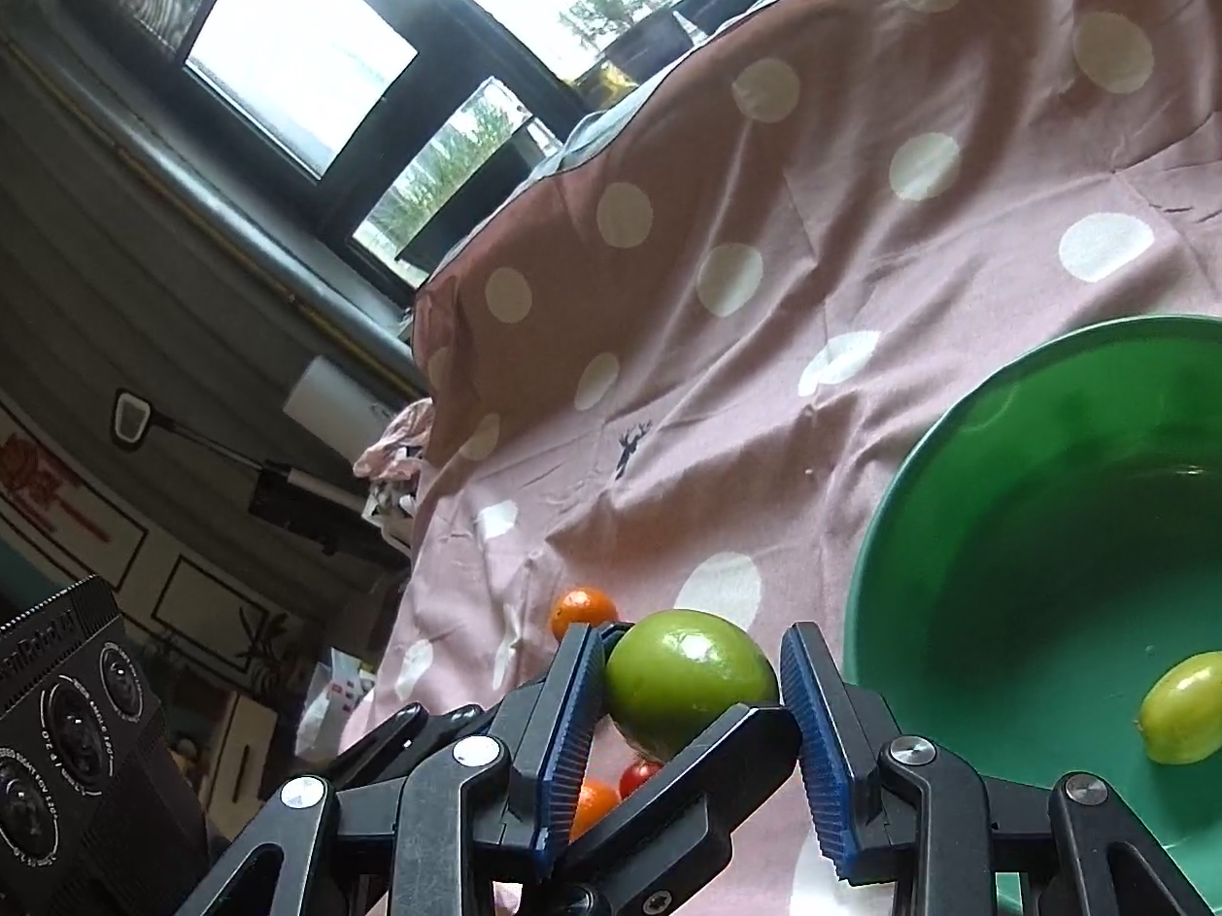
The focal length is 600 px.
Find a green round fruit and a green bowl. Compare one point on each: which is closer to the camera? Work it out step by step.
Green round fruit: at (688, 678), depth ≈ 11.0 cm
Green bowl: at (1064, 441), depth ≈ 22.2 cm
Comparison: 11.0 < 22.2
Answer: green round fruit
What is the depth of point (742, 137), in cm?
49.9
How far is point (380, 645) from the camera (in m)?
1.659
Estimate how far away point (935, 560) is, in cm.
23.1
